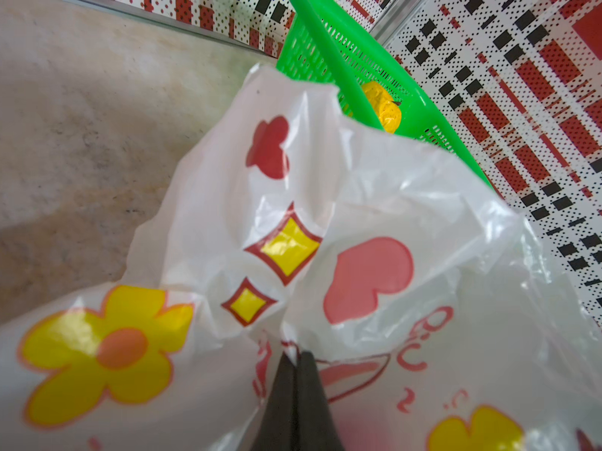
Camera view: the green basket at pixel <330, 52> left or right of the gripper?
Confirmed: right.
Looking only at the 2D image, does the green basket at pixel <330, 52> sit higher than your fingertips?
Yes.
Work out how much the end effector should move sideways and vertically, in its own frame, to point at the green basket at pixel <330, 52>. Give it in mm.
The gripper should go 24 millimetres right and 107 millimetres up.
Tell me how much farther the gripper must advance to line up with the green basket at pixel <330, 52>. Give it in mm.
140 millimetres ahead.
